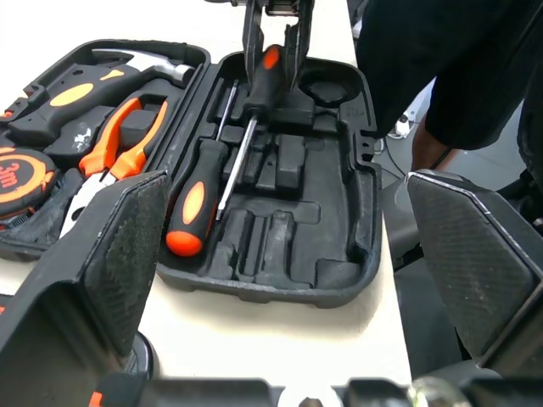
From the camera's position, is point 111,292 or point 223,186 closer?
point 111,292

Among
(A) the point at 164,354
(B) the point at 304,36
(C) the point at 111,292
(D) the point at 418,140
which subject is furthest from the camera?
(D) the point at 418,140

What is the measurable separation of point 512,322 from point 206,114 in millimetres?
262

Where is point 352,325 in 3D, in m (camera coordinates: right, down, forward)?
(0.047, 0.072, 0.197)

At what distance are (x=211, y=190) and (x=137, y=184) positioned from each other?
15.2cm

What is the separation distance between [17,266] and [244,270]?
15.7 cm

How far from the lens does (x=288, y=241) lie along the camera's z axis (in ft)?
0.704

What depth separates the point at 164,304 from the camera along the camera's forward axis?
0.209 metres

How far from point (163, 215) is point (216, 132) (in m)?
0.191

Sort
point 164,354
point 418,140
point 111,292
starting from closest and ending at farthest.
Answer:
point 111,292, point 164,354, point 418,140

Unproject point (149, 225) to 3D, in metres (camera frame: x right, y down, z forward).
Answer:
(-0.031, 0.006, 0.083)

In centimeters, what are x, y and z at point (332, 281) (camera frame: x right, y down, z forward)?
(3.6, 4.7, 20.1)

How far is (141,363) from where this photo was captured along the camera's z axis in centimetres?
16.8

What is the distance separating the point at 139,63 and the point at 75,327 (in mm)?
336

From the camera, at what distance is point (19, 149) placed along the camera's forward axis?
9.56 inches

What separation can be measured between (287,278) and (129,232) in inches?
5.37

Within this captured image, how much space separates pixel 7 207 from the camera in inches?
8.15

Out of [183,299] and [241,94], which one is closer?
[183,299]

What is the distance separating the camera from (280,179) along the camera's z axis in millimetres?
244

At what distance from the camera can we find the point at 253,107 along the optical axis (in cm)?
26.4

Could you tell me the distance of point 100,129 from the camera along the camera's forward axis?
0.901 feet

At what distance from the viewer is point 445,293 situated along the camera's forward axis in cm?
8.0

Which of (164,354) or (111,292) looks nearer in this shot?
(111,292)
